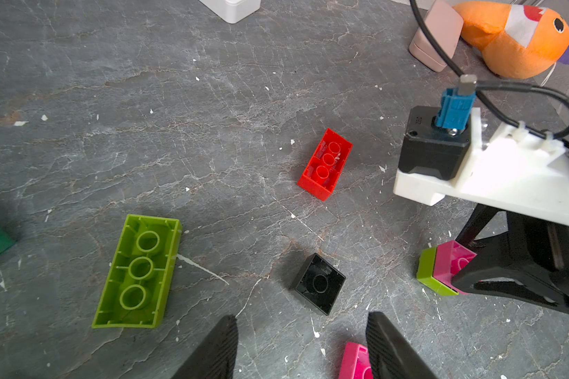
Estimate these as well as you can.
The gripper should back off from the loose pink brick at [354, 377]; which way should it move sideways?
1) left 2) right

1)

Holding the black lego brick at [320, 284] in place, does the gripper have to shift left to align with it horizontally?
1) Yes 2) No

2)

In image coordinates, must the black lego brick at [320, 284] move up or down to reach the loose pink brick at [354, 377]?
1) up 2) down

2)

